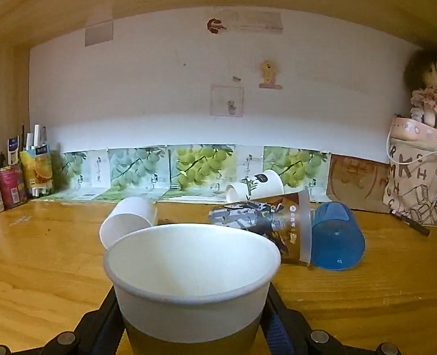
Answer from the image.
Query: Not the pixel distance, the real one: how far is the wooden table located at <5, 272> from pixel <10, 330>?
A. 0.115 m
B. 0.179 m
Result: A.
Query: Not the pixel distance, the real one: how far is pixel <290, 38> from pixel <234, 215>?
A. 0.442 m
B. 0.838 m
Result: A.
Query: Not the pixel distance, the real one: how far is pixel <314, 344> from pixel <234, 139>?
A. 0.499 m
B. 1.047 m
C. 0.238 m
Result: A.
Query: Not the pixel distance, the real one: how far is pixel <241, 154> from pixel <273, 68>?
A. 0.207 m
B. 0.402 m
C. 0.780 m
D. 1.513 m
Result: A.
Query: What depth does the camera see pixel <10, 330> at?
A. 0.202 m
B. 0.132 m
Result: B.
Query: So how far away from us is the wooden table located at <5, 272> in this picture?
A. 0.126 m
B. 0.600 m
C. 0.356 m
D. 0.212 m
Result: D.
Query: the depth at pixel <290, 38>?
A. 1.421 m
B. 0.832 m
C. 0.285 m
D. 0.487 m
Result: D.
